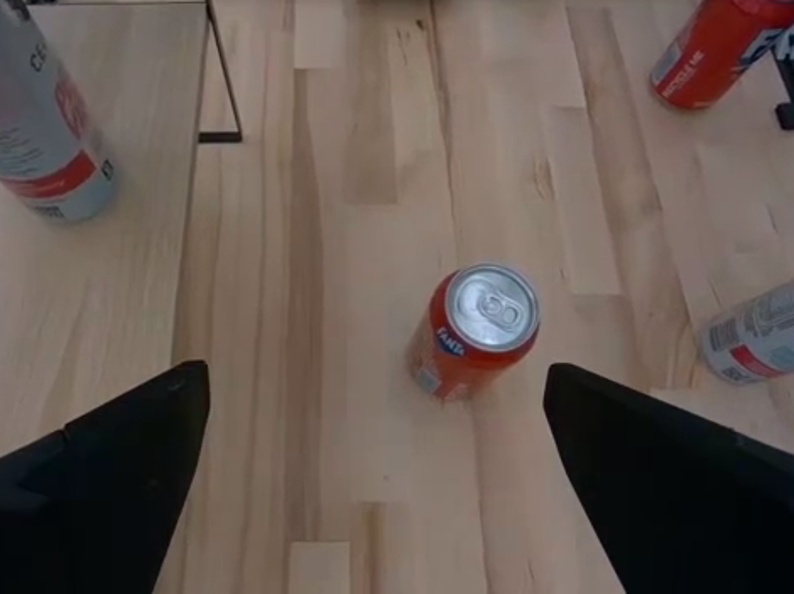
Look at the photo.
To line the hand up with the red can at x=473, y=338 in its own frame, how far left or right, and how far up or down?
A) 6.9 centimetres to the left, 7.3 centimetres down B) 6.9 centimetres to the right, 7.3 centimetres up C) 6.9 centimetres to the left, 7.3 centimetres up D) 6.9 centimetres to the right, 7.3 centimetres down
D) 6.9 centimetres to the right, 7.3 centimetres down
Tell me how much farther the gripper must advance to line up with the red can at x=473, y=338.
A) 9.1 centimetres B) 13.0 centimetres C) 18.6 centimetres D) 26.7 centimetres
C) 18.6 centimetres
